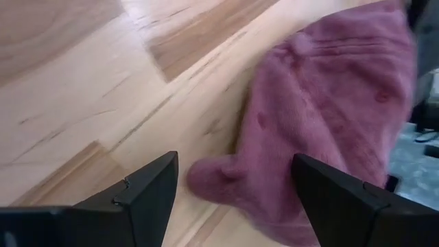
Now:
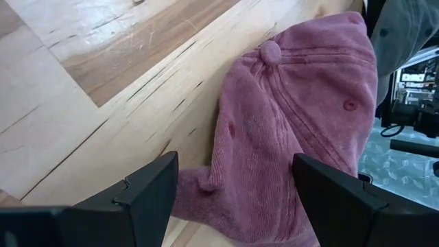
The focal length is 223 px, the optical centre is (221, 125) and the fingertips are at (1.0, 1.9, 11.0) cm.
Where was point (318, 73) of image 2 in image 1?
[349, 65]
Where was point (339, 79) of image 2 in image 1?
[371, 70]
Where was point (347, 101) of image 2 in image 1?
[379, 93]
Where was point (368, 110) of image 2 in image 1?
[401, 102]
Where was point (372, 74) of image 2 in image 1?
[407, 64]
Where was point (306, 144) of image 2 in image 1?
[336, 136]
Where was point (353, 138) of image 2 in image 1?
[385, 131]
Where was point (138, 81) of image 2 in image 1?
[199, 63]
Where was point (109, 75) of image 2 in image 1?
[178, 56]
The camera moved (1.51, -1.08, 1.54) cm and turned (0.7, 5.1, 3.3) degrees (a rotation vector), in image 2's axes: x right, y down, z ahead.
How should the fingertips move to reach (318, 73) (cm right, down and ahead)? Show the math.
In image 1: (349, 65)
Lens distortion: small
With the camera's turn undone = (349, 65) rotated by (-0.7, -5.1, -3.3) degrees = (320, 64)
Shift in y = 64 - 73 = -9 px, too small to triangulate
Depth by eye ~ 13.3 cm
Right of the camera = (x - centre x) * depth / focal length = (318 - 221) * 13.3 / 223 = 5.8 cm
Down from the camera = (y - centre y) * depth / focal length = (73 - 125) * 13.3 / 223 = -3.1 cm
Offset = (right, down, depth) - fingertips = (5.8, -3.1, 13.3) - (1.0, 1.9, 11.0) = (4.8, -5.0, 2.3) cm
If I closed now, would that point be between the fingertips? no
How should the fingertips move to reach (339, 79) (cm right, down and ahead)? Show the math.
In image 1: (371, 70)
Lens distortion: small
With the camera's turn undone = (371, 70) rotated by (-0.7, -5.1, -3.3) degrees = (340, 68)
Shift in y = 68 - 79 = -11 px
Pixels from centre = 68 - 125 = -57 px
Depth = (focal length * move down - pixels from centre * move ahead) / shift = (223 * (-1.08) - (-57) * 1.54) / (-11) = (-240.84 - (-87.78)) / (-11) = -153.06 / (-11) = 13.9 cm
Right of the camera = (x - centre x) * depth / focal length = (339 - 221) * 13.9 / 223 = 7.4 cm
Down from the camera = (y - centre y) * depth / focal length = (79 - 125) * 13.9 / 223 = -2.9 cm
Offset = (right, down, depth) - fingertips = (7.4, -2.9, 13.9) - (1.0, 1.9, 11.0) = (6.4, -4.8, 2.9) cm
If I closed now, would that point be between the fingertips? no
